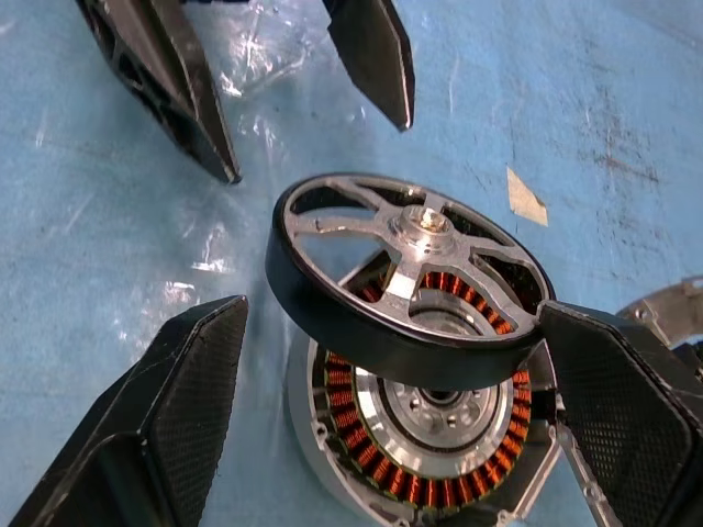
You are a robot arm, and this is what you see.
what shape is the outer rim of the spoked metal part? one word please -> round
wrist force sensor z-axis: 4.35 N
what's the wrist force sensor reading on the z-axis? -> 4.35 N
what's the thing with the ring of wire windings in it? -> it's the stator of an electric motor.
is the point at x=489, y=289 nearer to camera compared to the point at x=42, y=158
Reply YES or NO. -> YES
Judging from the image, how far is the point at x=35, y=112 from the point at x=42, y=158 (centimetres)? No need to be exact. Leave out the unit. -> 2
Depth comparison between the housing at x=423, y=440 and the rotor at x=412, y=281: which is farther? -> housing
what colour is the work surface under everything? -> light blue, with some scuffs
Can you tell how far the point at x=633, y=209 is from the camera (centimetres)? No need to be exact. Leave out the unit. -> 26
